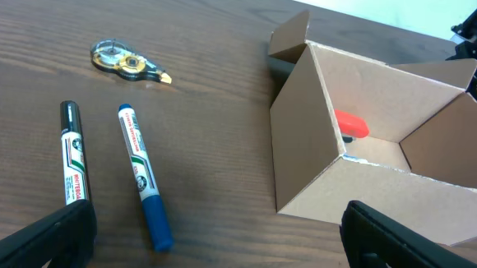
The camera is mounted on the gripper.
The side-to-side move that centers the gripper on the blue marker is 5.6 centimeters left.
From the fingertips, the distance to the box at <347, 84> comes to 25.2 centimeters.
From where the picture was taken, the blue marker is about 21.3 centimeters away.
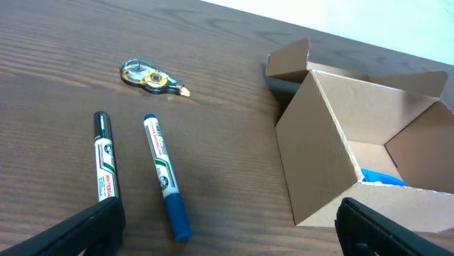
The side-to-side move that centers the gripper on the box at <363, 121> is 18.9 centimeters right.
From the fingertips, the distance to the blue marker at <167, 181> comes to 13.2 centimeters.
From where the picture was taken, the box is about 32.0 centimeters away.
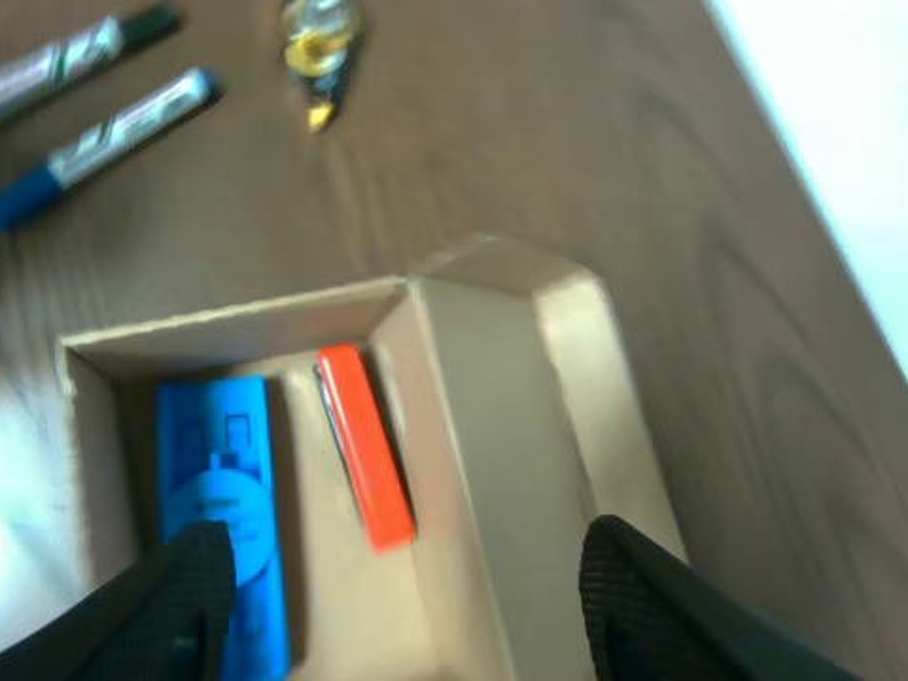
The side-to-side move that centers the gripper on the blue block is 9.3 centimeters left.
From the fingertips, the distance to the box at <483, 330> comes to 20.6 centimeters.
From where the picture was taken, the blue block is about 29.6 centimeters away.
